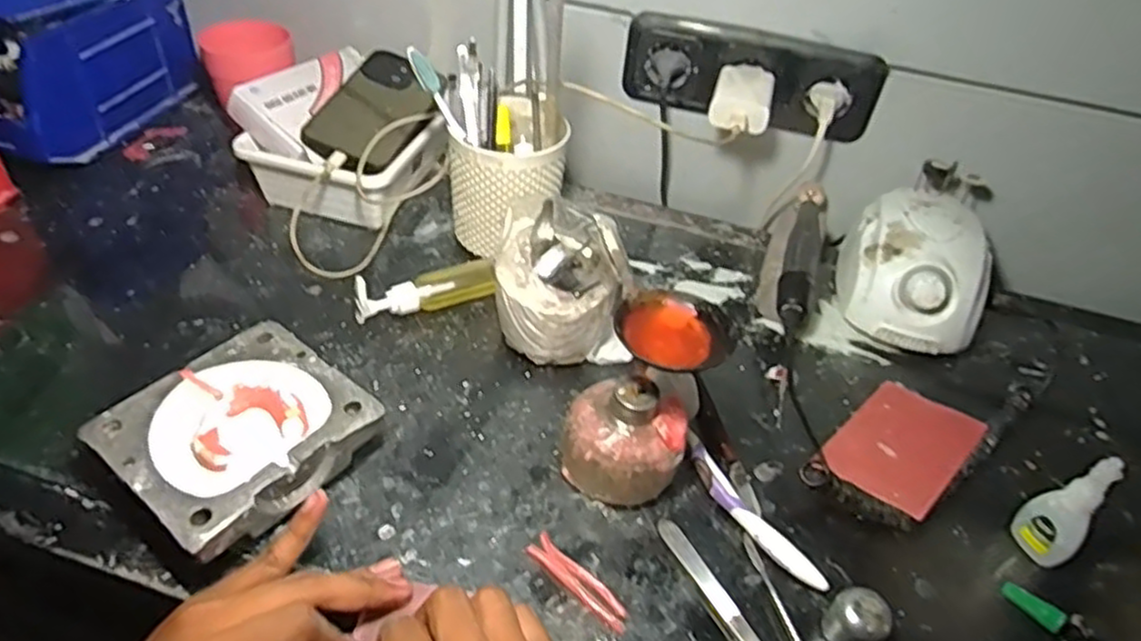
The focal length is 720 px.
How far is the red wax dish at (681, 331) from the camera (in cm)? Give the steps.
Endpoints: (613, 323), (734, 340)
Real size ≈ 7.3 cm
Apparent size = √((734 - 613)² + (340 - 323)²) = 122 px
Depth = focal length × real size / apparent size = 720 × 7.3 / 122 = 43.1 cm
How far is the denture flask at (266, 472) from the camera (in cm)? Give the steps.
Endpoints: (144, 504), (326, 362)
Real size ≈ 14.3 cm
Apparent size = √((326 - 144)² + (504 - 362)²) = 231 px
Depth = focal length × real size / apparent size = 720 × 14.3 / 231 = 44.6 cm
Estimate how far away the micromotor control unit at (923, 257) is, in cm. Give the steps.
Endpoints: (930, 160), (931, 355)
Real size ≈ 17.0 cm
Apparent size = √((931 - 930)² + (355 - 160)²) = 195 px
Depth = focal length × real size / apparent size = 720 × 17.0 / 195 = 62.8 cm
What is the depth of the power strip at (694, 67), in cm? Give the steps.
Endpoints: (625, 50), (877, 102)
Real size ≈ 23.0 cm
Apparent size = √((877 - 625)² + (102 - 50)²) = 257 px
Depth = focal length × real size / apparent size = 720 × 23.0 / 257 = 64.4 cm
